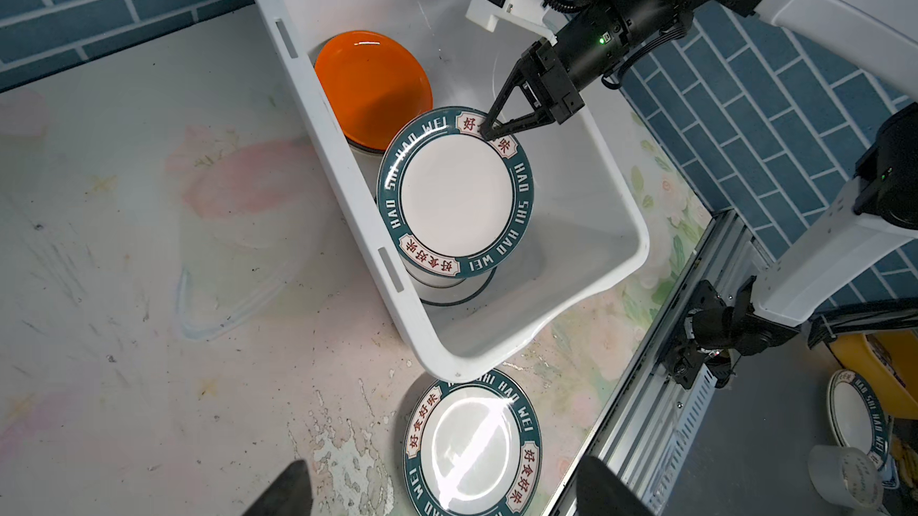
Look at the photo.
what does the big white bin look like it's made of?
It looks like it's made of plastic.

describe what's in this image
A white bin holding an orange dish and a green-rimmed plate sits on a worn floral tabletop, with another similar plate beside it and robot arms reaching in from the right.

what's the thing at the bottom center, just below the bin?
It's a white plate with a dark green rim that has lettering on it.

Forward gap along the tool axis between gripper tips and the black-rimmed plate near (443, 293)? Report lengths in cm.
33.7 cm

